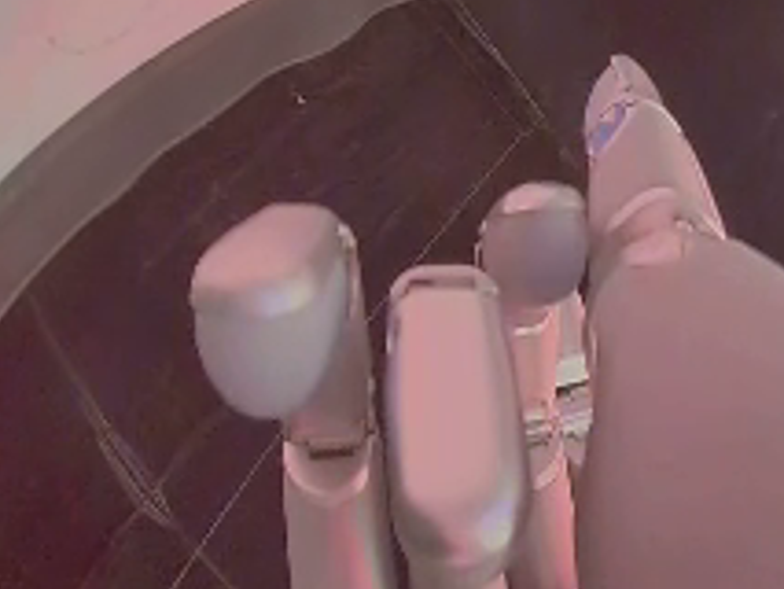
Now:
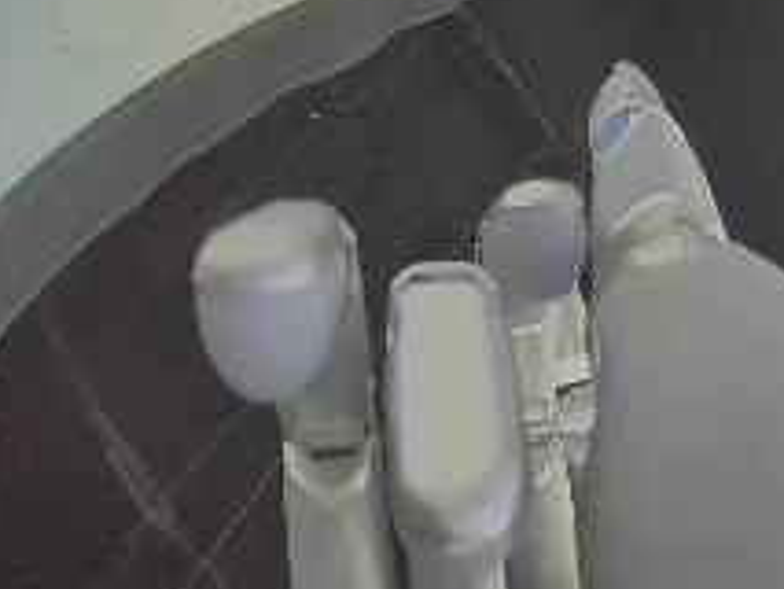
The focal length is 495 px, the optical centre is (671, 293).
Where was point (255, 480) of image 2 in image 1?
[249, 463]
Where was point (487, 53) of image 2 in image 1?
[472, 33]
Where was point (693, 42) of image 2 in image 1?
[678, 18]
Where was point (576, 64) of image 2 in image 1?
[560, 42]
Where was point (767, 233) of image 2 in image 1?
[753, 209]
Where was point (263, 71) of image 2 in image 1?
[245, 55]
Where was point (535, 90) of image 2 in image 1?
[520, 69]
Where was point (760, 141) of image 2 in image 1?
[745, 117]
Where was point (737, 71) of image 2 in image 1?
[723, 47]
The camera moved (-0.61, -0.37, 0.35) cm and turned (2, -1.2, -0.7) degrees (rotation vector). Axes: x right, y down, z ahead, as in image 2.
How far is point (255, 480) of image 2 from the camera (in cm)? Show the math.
Match in image 1: (249, 463)
Lens distortion: too large to triangulate
Estimated depth: about 52.0 cm
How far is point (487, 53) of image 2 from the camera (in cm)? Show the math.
Match in image 1: (472, 33)
Lens distortion: too large to triangulate
Estimated depth: about 102.9 cm
